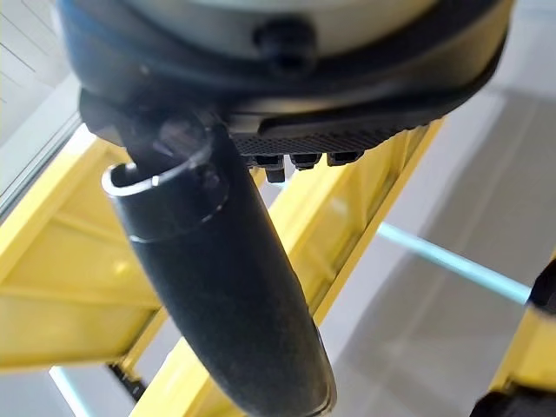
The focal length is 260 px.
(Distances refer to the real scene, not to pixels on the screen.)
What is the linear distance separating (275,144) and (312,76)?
0.025m

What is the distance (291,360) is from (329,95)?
0.071 metres

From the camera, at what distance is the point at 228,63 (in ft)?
0.152

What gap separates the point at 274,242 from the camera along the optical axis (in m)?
0.069

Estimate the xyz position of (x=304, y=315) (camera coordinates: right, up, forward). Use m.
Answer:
(0.008, -0.030, 0.078)

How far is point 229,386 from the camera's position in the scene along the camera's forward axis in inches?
3.01

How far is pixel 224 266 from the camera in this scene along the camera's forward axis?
61 mm

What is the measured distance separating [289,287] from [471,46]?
0.211ft

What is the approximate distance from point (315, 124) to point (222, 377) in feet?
0.238

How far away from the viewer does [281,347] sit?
0.243 feet

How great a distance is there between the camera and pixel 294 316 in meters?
0.075

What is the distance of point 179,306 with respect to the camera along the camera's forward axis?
0.066 meters

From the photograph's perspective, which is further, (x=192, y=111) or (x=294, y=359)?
(x=294, y=359)

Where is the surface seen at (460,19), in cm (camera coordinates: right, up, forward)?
(3.1, 3.3, 4.4)

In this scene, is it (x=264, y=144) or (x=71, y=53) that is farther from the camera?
(x=264, y=144)

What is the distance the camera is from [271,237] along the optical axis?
6.8 cm

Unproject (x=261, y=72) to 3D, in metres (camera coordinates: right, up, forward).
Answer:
(-0.003, 0.026, 0.047)

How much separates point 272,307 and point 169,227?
0.109 ft

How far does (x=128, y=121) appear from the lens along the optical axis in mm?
56

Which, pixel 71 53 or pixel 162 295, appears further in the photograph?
pixel 162 295

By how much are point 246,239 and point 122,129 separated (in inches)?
1.40
